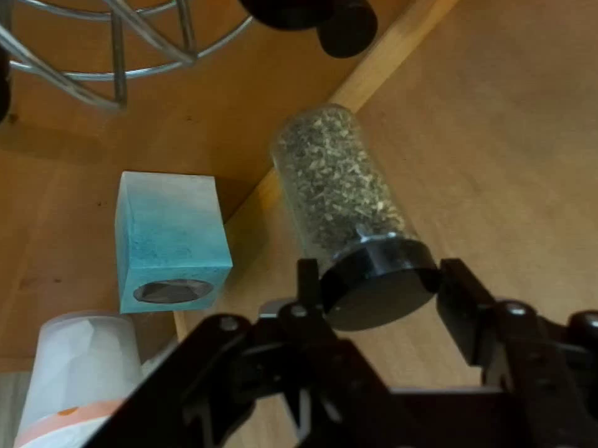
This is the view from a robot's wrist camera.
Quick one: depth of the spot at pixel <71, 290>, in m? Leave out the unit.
0.722

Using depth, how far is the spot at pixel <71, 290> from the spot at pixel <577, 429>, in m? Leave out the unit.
0.768

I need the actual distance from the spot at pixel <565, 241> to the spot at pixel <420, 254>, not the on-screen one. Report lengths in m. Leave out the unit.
0.219

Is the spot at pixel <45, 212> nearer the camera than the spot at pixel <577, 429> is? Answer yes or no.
No.

